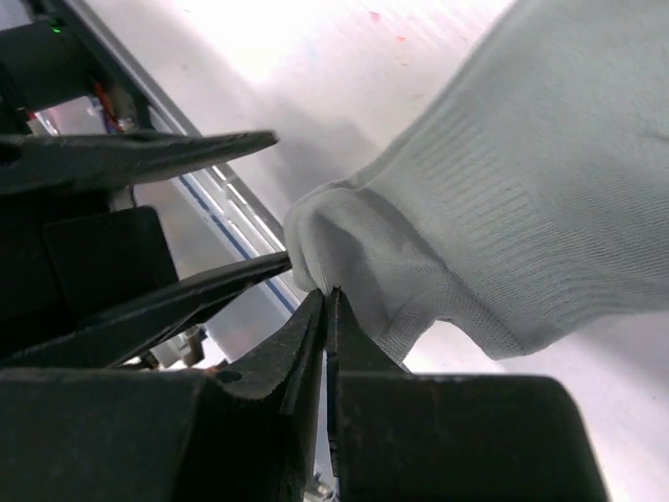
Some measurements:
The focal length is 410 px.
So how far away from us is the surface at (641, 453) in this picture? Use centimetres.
14.7 cm
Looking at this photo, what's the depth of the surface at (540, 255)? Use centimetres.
12.1 cm
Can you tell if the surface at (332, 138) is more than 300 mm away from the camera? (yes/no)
No
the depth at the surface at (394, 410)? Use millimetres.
32 mm
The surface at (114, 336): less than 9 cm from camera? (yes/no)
No
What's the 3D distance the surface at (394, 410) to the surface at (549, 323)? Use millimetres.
120 mm
